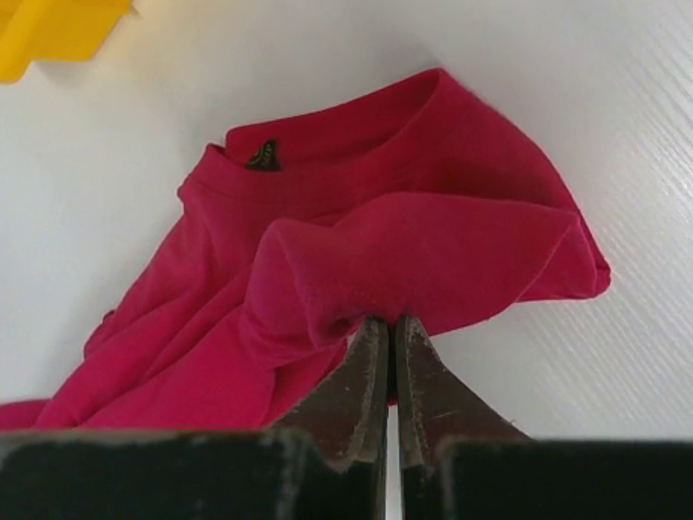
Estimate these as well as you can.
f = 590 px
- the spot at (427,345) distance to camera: 12cm
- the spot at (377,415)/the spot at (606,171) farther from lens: the spot at (606,171)
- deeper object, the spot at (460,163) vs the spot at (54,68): the spot at (54,68)
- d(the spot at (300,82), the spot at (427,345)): 23cm
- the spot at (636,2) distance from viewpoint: 24cm
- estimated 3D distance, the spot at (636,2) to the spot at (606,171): 7cm
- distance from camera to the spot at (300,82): 31cm
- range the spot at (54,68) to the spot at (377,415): 37cm
